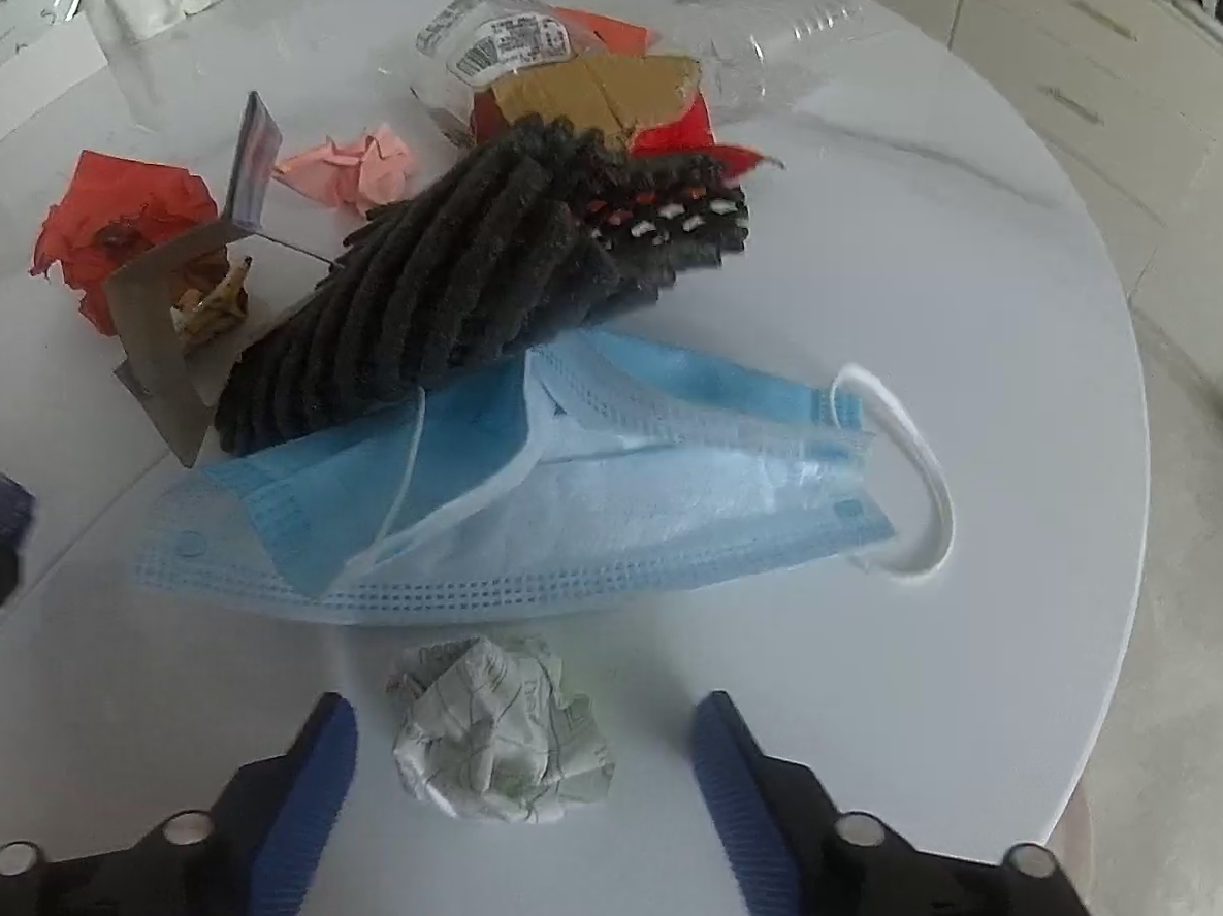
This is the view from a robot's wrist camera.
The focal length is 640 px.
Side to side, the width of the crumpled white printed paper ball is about 0.038 m.
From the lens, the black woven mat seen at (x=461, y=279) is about 0.087 m away.
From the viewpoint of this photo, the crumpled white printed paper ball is 0.102 m away.
